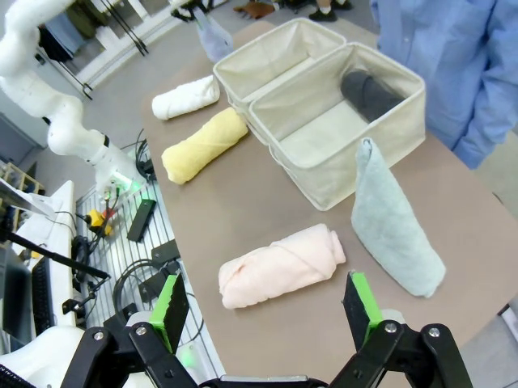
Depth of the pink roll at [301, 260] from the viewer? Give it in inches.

17.5 inches

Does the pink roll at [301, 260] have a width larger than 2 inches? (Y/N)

Y

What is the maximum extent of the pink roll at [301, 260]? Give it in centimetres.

21.2 centimetres

